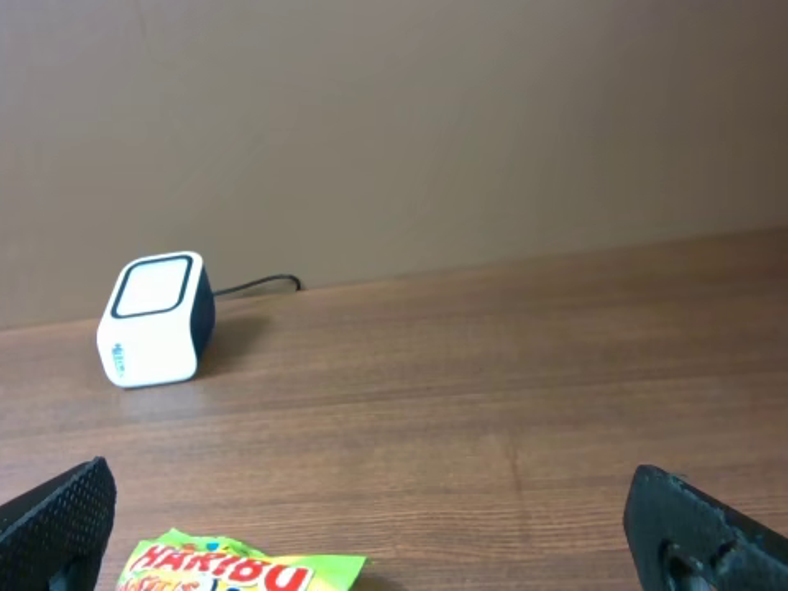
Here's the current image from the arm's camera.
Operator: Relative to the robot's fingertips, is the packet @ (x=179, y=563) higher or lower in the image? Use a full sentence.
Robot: The packet @ (x=179, y=563) is lower in the image.
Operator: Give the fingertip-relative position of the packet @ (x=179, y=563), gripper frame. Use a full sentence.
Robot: Your fingertips get to the packet @ (x=179, y=563) if you move the hand 3.8 in left, 6.5 in down and 4.5 in forward.
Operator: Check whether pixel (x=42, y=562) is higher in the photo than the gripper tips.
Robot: No.
